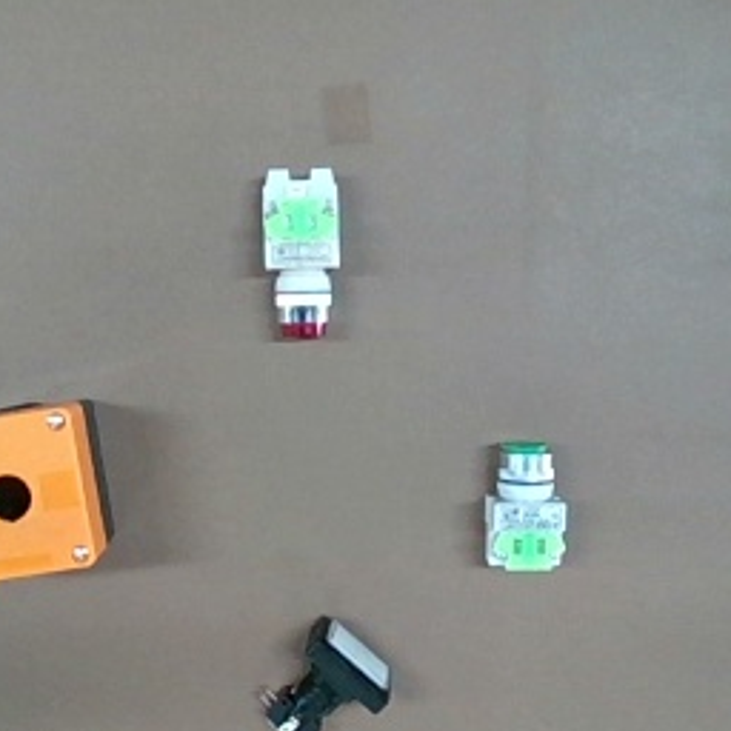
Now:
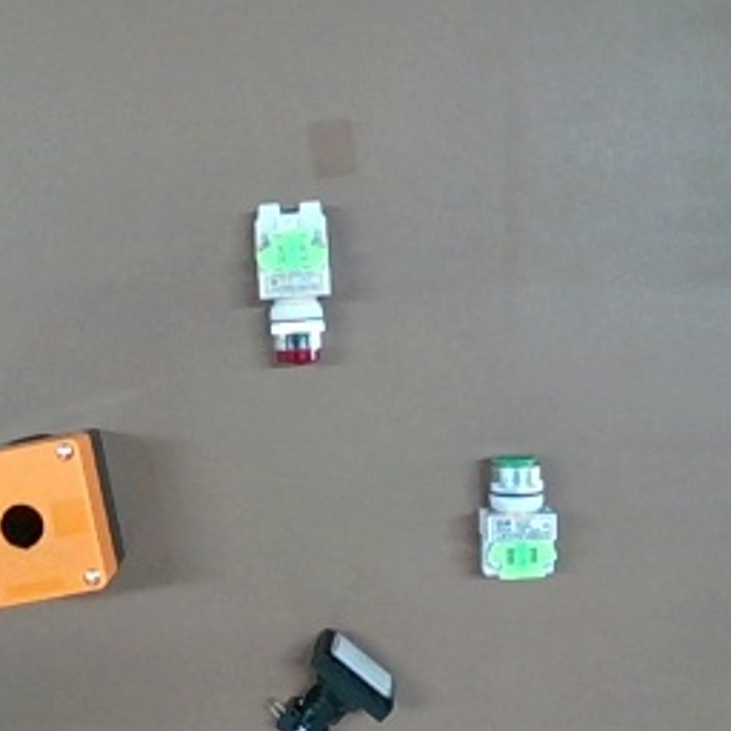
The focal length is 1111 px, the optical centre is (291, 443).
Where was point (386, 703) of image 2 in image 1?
[382, 695]
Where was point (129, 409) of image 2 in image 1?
[125, 380]
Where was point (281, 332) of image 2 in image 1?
[286, 304]
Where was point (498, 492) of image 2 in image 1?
[506, 479]
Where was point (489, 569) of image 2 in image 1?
[494, 559]
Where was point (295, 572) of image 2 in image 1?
[292, 556]
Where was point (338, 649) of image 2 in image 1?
[334, 637]
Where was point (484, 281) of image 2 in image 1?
[499, 259]
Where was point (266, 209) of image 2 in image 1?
[276, 175]
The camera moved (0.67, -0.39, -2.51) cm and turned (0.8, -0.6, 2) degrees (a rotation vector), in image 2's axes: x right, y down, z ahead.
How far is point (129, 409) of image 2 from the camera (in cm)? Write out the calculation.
Match in image 1: (125, 380)
Lens distortion: small
Without the rotation = (125, 380) rotated by (-0.8, 0.6, -2) degrees = (135, 401)
Shift in y = 401 - 409 = -8 px, too small to triangulate
Estimated depth ~ 60.2 cm
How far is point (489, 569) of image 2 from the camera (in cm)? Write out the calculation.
Match in image 1: (494, 559)
Lens distortion: small
Without the rotation = (494, 559) rotated by (-0.8, 0.6, -2) degrees = (511, 568)
Shift in x = 511 - 489 = 22 px
Pixels from centre = 511 - 291 = 220 px
Depth = (focal length * move right - pixels from centre * move ahead) / shift = (1111 * 0.67 - 220 * (-2.51)) / 22 = (744.37 - (-552.2)) / 22 = 1296.57 / 22 = 58.9 cm
